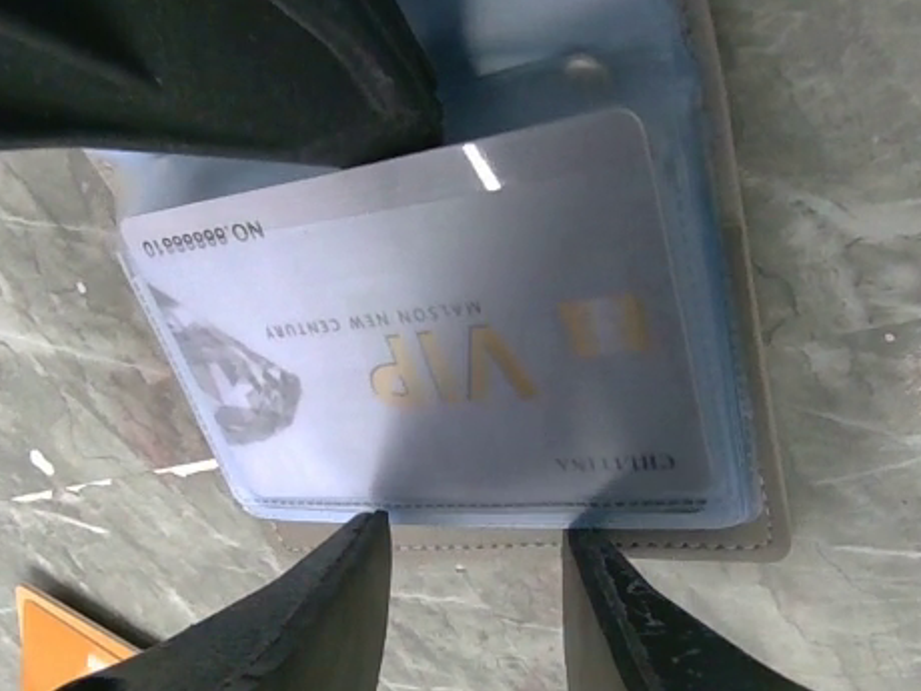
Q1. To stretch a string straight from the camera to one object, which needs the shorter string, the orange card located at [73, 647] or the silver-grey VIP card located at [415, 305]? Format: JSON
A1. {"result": "the silver-grey VIP card"}

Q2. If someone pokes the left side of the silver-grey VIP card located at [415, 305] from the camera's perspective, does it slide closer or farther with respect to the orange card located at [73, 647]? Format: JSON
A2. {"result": "farther"}

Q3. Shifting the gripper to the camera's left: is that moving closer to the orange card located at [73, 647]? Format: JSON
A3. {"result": "yes"}

